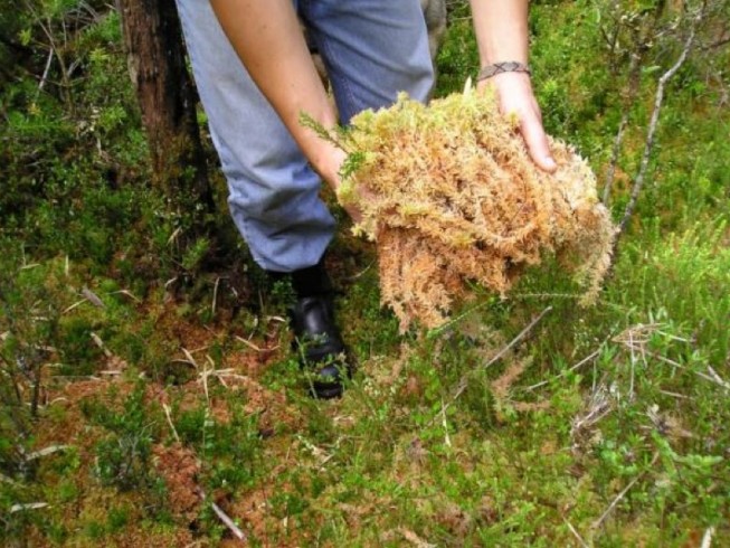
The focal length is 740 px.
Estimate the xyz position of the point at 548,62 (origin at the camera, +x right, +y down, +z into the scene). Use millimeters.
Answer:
(1058, -1223, 4266)

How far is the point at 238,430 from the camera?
8.93ft

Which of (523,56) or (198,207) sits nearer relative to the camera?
(523,56)

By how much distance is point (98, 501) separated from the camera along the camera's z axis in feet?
7.95

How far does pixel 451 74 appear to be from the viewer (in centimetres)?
439

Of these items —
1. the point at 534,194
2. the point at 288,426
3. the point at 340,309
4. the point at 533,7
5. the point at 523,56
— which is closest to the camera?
the point at 534,194

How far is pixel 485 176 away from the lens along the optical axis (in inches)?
74.9

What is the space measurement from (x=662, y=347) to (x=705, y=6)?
1336 millimetres

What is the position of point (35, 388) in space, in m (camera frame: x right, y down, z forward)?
(-1.14, 0.39, 2.54)

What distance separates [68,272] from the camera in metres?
3.41

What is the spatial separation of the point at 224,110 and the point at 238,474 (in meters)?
1.26

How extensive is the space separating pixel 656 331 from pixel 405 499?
0.86 metres

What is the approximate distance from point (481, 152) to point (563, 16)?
10.5ft

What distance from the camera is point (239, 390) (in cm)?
291

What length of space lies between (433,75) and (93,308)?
5.78 feet

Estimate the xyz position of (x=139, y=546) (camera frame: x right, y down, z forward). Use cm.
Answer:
(-71, 86, 234)

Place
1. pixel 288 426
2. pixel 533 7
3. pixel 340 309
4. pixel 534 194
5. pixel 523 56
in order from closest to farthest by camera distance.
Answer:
pixel 534 194 < pixel 523 56 < pixel 288 426 < pixel 340 309 < pixel 533 7

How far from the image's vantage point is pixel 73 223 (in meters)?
3.54

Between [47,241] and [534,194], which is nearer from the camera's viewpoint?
[534,194]

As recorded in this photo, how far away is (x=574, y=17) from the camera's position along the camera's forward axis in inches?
183

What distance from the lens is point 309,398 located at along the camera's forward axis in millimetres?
2773

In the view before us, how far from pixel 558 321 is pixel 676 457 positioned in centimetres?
85

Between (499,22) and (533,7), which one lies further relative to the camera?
(533,7)
